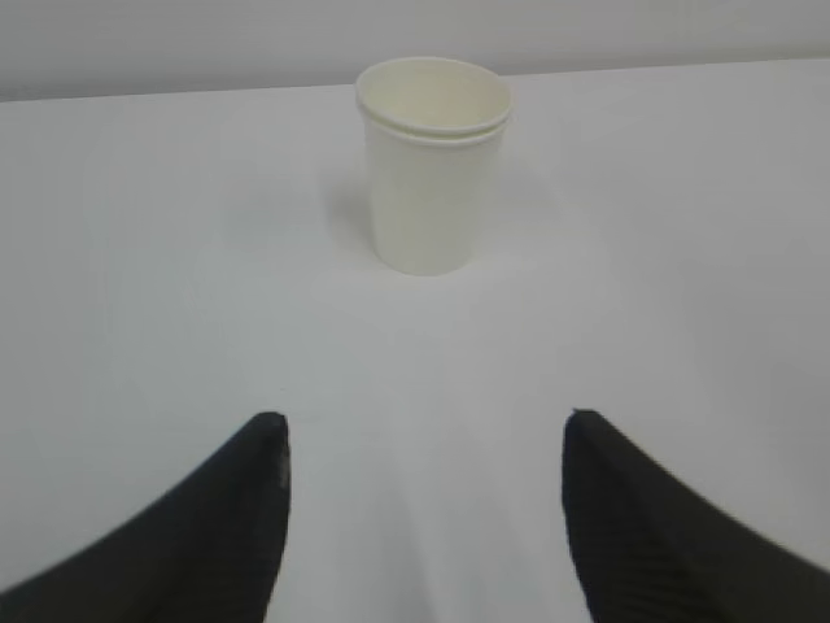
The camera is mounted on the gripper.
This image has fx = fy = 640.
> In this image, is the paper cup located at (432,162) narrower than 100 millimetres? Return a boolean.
True
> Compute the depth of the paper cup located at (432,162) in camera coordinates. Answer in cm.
About 27.3 centimetres.
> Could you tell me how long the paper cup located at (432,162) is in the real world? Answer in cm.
Roughly 10.6 centimetres at its longest.
